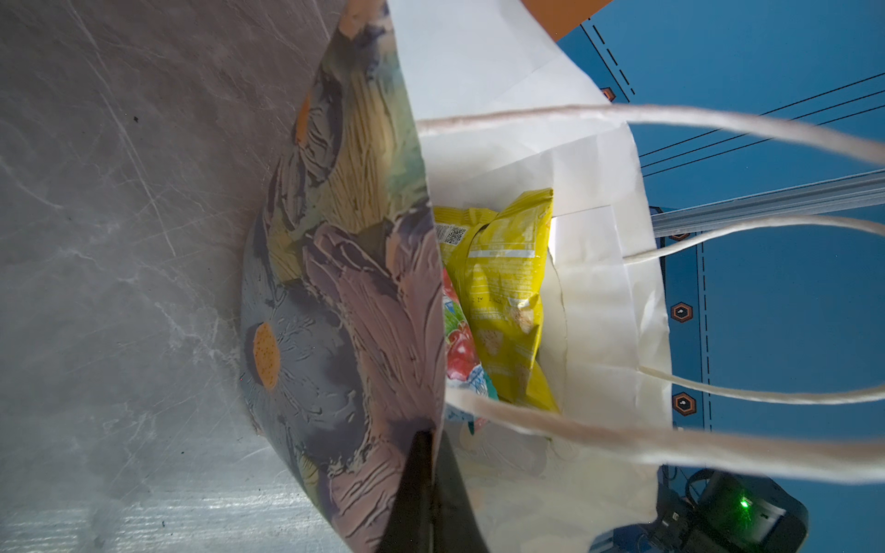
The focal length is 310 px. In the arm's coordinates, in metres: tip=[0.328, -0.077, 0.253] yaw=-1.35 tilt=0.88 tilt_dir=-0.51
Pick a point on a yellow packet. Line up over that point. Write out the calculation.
Yellow packet: pixel (503, 287)
Spot straight below the gripper: (266, 364)
Offset right in the picture: about 0.102 m
Offset up in the picture: about 0.057 m
Picture right, in the arm's axes = (cos(yaw), sin(yaw)) = (cos(-1.35), sin(-1.35)) = (0.219, -0.976)
Picture up, in the arm's axes = (-sin(yaw), cos(yaw)) = (0.976, 0.219)
Move = offset right * picture right + offset up * picture up = 0.102 * (0.219, -0.976) + 0.057 * (0.976, 0.219) = (0.078, -0.087) m
Goal = tip + move = (0.328, -0.077) + (0.078, -0.087) = (0.406, -0.164) m
Length of the move = sqrt(0.078^2 + (-0.087)^2) = 0.117 m
Lined up already (within 0.02 m)? 0.117 >= 0.02, so no
